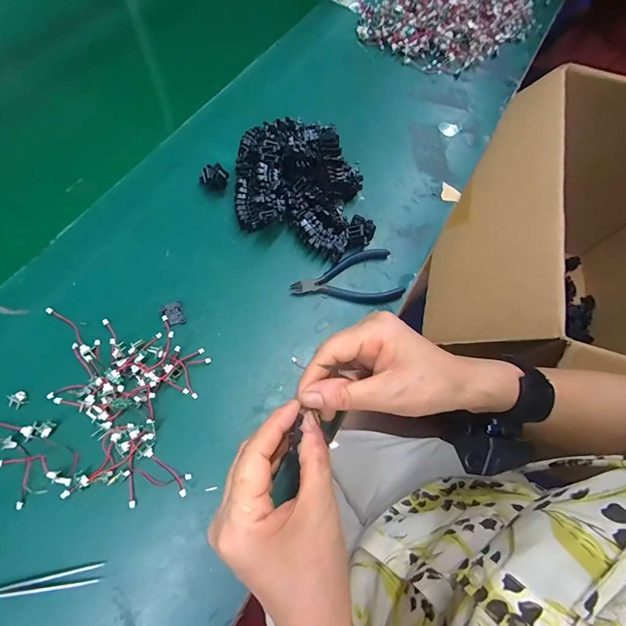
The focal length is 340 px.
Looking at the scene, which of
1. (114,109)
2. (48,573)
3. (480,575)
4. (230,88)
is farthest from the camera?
(114,109)

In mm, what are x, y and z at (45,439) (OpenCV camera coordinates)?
(-220, 104, 275)

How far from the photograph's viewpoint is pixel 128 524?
0.27 m

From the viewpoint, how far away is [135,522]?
0.27 m

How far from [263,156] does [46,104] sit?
1.02m

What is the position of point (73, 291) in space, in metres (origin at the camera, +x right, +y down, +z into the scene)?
(-0.237, -0.021, 0.332)

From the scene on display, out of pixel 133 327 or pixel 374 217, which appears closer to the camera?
pixel 133 327

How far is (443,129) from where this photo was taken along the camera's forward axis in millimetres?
496

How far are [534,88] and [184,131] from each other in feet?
2.19

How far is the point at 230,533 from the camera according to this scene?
18.1 cm

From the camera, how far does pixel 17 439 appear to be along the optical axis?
27.5 cm

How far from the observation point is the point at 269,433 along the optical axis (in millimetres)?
215

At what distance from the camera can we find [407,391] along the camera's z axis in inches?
8.79

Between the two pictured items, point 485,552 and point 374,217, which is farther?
point 374,217

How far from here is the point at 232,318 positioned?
0.34 meters

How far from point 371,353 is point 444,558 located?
21.2cm

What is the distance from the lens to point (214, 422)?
303mm

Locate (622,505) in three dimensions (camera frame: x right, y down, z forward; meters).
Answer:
(0.167, 0.104, 0.184)

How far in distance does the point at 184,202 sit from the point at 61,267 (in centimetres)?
14.4

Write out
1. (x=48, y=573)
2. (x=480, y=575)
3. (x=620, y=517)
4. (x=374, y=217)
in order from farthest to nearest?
(x=374, y=217) > (x=48, y=573) > (x=480, y=575) > (x=620, y=517)

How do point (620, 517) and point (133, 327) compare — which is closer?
point (620, 517)

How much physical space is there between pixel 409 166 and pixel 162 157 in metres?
0.32

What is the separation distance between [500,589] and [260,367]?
0.23 meters
